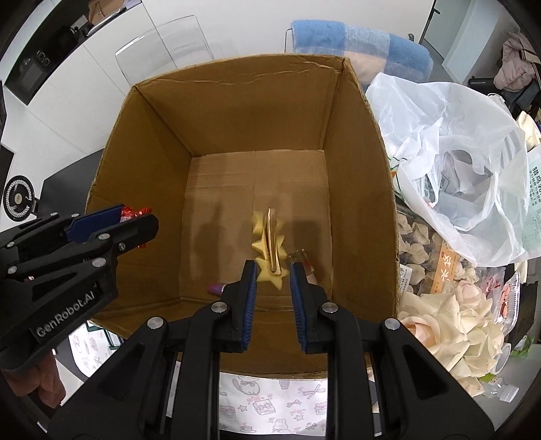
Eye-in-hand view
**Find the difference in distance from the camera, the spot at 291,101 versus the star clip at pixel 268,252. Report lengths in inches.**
In this image, the spot at 291,101 is behind the star clip at pixel 268,252 by roughly 5 inches.

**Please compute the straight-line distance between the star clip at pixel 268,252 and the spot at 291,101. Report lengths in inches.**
The spot at 291,101 lies at a distance from the star clip at pixel 268,252 of about 8 inches.

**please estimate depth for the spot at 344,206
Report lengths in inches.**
The distance between the lens and the spot at 344,206 is 10 inches.

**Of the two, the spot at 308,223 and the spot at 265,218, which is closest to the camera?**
Between the spot at 265,218 and the spot at 308,223, the nearer to the camera turns out to be the spot at 265,218.

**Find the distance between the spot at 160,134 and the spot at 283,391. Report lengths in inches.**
The 3D distance between the spot at 160,134 and the spot at 283,391 comes to 19 inches.

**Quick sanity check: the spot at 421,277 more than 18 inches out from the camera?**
No.

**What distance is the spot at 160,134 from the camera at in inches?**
From where the picture was taken, the spot at 160,134 is about 11 inches away.

